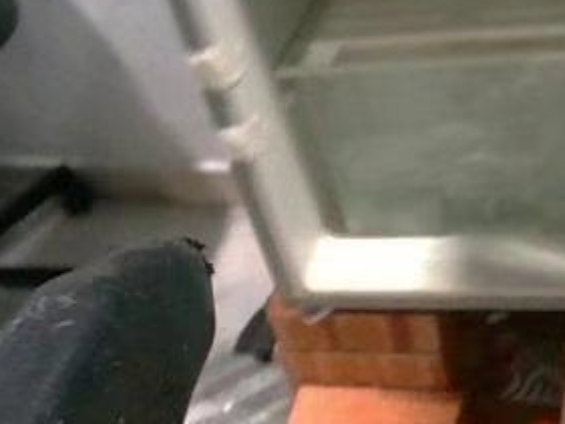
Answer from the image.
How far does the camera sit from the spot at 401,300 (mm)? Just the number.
871
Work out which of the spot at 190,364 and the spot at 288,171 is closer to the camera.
spot at 190,364
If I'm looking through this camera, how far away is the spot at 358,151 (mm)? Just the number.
878
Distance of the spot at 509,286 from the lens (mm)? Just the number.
828
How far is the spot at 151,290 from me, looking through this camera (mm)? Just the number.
84
